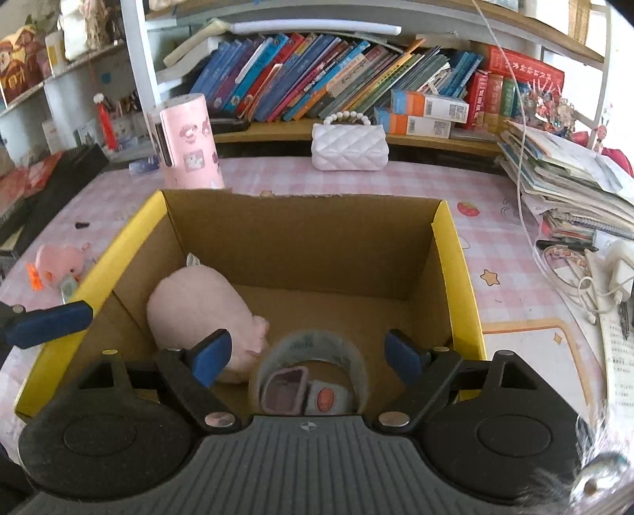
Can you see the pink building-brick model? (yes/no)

No

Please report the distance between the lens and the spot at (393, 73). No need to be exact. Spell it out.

Forty-six centimetres

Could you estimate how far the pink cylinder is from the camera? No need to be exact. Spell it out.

Thirty-three centimetres

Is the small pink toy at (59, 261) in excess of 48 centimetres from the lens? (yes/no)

No

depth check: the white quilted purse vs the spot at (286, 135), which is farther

The spot at (286, 135)

